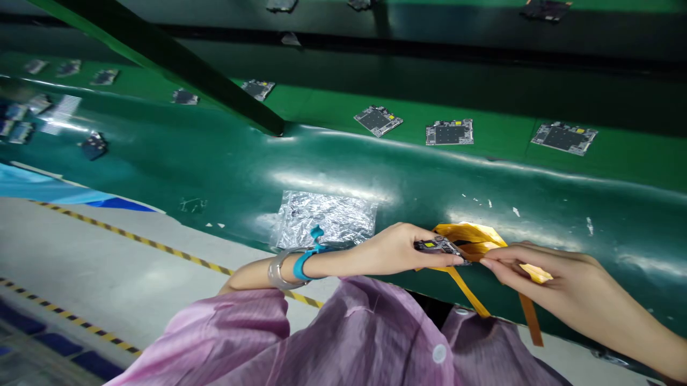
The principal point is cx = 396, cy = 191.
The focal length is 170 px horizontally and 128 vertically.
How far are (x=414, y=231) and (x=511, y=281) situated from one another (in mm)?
110

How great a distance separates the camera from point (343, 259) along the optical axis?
193 millimetres

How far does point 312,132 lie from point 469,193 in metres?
0.370

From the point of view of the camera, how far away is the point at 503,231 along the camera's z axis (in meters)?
0.291

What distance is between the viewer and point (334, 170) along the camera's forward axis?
34.4 centimetres

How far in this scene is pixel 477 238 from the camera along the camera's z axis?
0.948 feet

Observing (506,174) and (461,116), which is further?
(461,116)

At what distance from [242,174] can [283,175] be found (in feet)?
0.350

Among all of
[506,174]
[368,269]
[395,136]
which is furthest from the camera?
[395,136]

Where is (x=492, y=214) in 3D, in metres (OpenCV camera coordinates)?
(0.168, 0.054, 0.295)

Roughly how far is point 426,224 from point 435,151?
18.6 cm

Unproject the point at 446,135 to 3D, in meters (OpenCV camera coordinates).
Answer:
(0.101, -0.152, 0.338)

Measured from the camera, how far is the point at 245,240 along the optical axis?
1.156ft

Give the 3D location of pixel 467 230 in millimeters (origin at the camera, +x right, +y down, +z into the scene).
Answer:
(123, 89, 292)

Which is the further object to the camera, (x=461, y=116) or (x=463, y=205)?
(x=461, y=116)

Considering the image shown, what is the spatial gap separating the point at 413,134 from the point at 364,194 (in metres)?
0.192

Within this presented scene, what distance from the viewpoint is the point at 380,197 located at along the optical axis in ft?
1.055

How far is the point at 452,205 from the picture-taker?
1.003 ft

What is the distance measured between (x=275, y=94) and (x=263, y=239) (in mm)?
458

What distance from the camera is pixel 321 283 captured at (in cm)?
103.7

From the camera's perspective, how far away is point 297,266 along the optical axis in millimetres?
209

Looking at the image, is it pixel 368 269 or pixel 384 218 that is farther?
pixel 384 218

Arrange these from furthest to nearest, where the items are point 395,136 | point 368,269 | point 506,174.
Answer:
1. point 395,136
2. point 506,174
3. point 368,269
